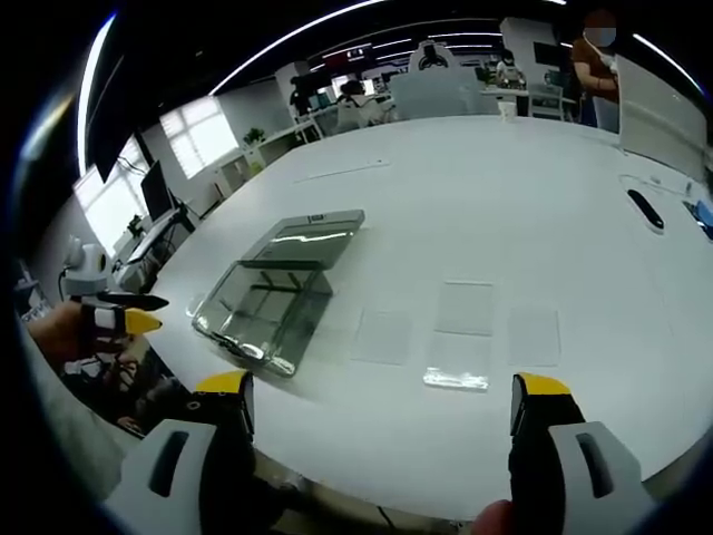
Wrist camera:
From the camera's point of view, is pixel column 369, row 223 or pixel column 426, row 157 farther away?
pixel column 426, row 157
From the camera's point of view, is pixel column 207, row 108 or pixel column 375, row 106 farther away?
pixel column 207, row 108
From the camera's point of view, is pixel column 514, row 417 or pixel column 478, row 166 farther away?
pixel column 478, row 166
Say how far pixel column 369, row 223 is from pixel column 426, row 157. Use mm.
278
how about pixel column 316, row 119, is it farther than 1000 millimeters from the camera
(Y/N)
Y
